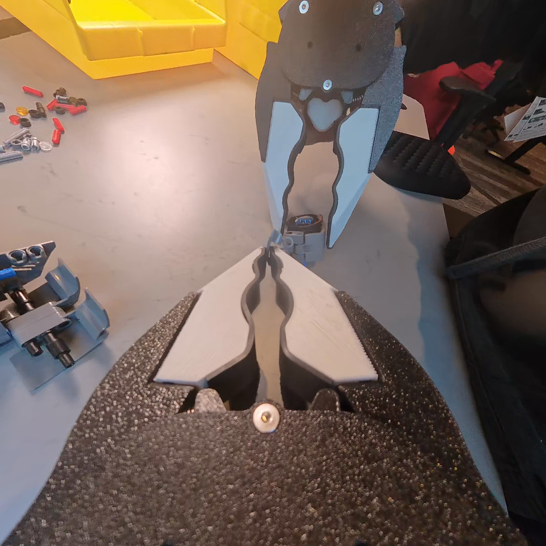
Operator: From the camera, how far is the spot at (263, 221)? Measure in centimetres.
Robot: About 23.1 centimetres.
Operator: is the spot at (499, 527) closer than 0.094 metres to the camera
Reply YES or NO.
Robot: YES.
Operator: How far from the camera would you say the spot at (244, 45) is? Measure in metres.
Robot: About 0.350 metres.
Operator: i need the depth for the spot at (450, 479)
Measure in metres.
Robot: About 0.046 metres.
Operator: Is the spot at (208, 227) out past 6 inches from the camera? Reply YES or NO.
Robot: YES.
